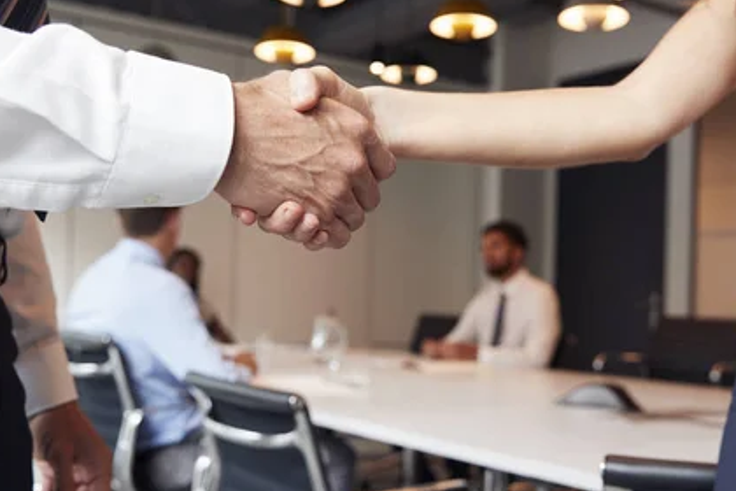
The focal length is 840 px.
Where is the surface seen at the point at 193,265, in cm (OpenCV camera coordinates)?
(-113, 13, 540)

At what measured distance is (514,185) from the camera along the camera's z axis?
23.7 ft

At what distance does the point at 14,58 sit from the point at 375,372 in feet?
8.85

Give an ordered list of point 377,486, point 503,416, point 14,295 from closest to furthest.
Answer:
1. point 14,295
2. point 503,416
3. point 377,486

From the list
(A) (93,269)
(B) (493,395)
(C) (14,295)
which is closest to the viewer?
(C) (14,295)

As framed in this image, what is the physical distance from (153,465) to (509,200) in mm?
4991

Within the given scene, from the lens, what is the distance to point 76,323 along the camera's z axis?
10.1 feet

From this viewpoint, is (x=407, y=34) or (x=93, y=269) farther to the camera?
(x=407, y=34)

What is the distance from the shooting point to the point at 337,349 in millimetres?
3250

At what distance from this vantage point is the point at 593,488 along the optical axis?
55.3 inches

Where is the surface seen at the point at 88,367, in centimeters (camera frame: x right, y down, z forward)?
(-93, 40, 273)

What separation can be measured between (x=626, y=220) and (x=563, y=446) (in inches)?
209

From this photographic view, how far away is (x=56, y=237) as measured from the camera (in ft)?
18.7

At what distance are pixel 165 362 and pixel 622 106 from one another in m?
2.13

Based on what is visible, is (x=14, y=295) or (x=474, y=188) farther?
(x=474, y=188)

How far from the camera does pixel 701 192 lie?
6.31m

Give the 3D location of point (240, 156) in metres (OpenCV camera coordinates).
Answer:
(-0.11, -0.08, 0.75)

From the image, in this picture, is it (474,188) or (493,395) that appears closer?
(493,395)

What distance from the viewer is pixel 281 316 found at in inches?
266

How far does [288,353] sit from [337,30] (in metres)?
3.64

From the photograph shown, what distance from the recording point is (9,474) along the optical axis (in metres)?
0.81

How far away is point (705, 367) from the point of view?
3.72m

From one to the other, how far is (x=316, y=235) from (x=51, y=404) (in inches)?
16.8
